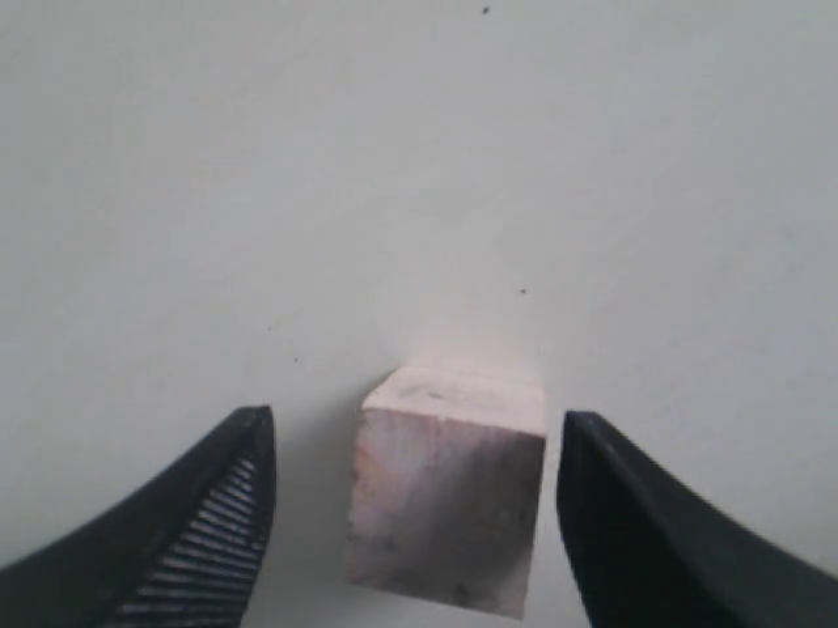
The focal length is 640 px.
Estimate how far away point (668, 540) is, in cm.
7.7
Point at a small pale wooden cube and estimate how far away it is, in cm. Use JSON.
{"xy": [449, 448], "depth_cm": 12.3}
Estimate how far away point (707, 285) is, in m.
0.156
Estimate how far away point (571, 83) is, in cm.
15.8
